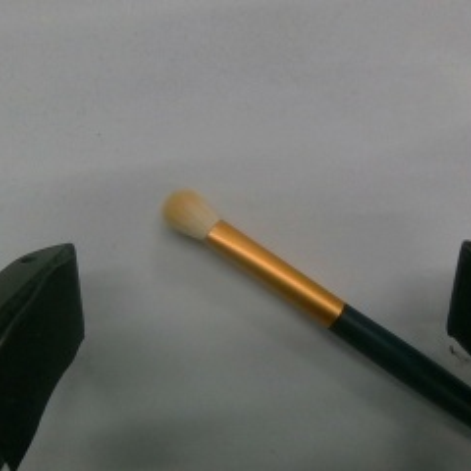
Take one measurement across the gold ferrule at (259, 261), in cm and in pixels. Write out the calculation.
Actual size ≈ 3.7 cm
Edges: (212, 228), (339, 317)
Size in pixels = sqrt((339 - 212)^2 + (317 - 228)^2) = 155 px
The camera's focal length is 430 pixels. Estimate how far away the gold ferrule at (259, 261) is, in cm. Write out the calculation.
Depth = focal length * actual size / size in pixels = 430 * 3.7 / 155 = 10.3 cm
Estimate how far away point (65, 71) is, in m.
0.122
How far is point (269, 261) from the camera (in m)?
0.103
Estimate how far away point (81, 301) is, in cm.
10.0
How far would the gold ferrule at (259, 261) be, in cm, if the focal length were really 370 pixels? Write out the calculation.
Depth = focal length * actual size / size in pixels = 370 * 3.7 / 155 = 8.8 cm
